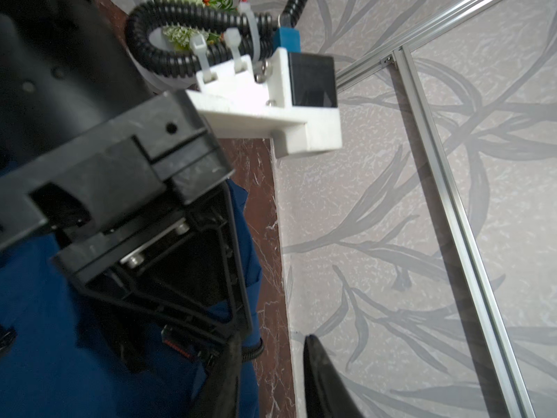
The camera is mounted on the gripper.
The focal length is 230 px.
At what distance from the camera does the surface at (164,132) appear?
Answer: The surface at (164,132) sits about 64 mm away.
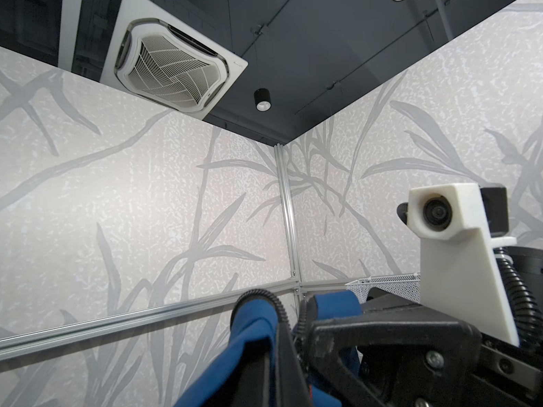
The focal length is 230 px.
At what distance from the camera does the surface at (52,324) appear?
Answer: The surface at (52,324) sits about 446 mm away.
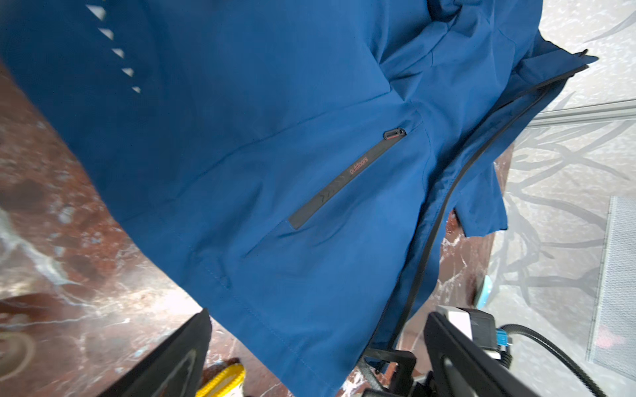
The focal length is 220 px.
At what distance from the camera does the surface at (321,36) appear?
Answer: The surface at (321,36) sits about 140 mm away.
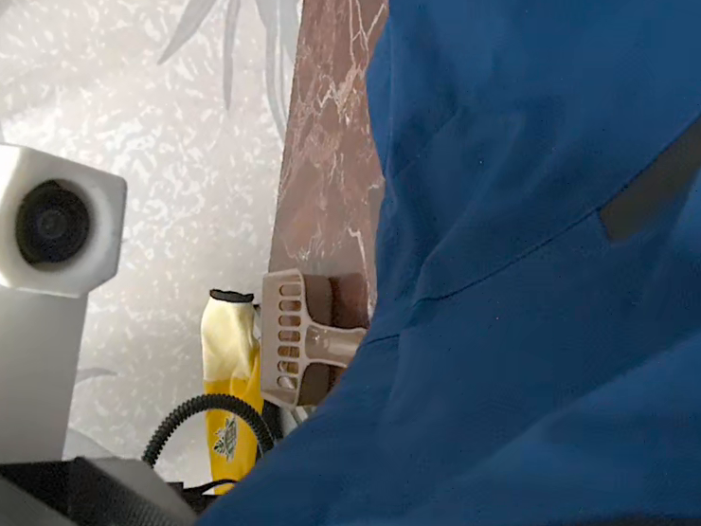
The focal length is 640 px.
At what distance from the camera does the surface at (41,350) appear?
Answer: The surface at (41,350) sits about 152 mm away.
